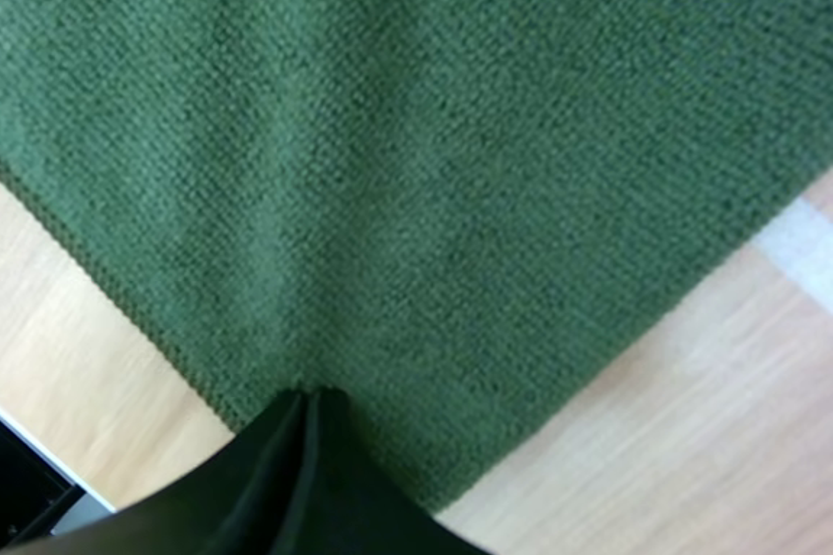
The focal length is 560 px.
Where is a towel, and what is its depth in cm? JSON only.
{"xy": [413, 126], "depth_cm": 10.0}
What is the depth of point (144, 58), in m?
0.105
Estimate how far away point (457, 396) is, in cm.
10.7
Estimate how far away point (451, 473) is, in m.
0.111
